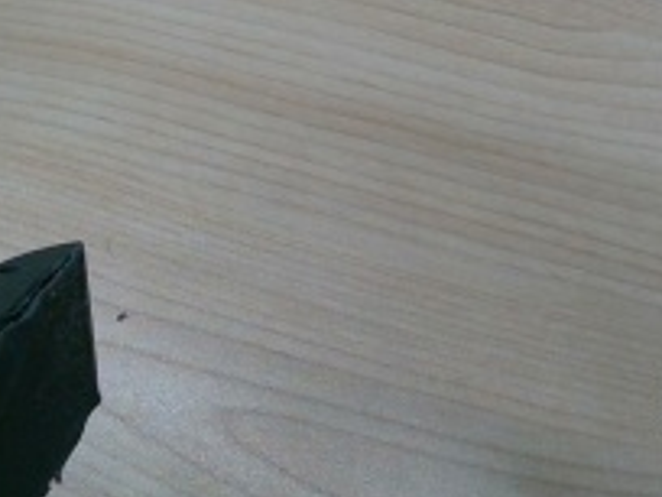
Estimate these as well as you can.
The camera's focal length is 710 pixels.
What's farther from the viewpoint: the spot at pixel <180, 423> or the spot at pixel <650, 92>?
The spot at pixel <650, 92>.
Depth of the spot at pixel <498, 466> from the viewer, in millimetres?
About 126 mm.
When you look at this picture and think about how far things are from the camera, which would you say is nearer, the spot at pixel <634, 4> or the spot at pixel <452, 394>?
The spot at pixel <452, 394>.
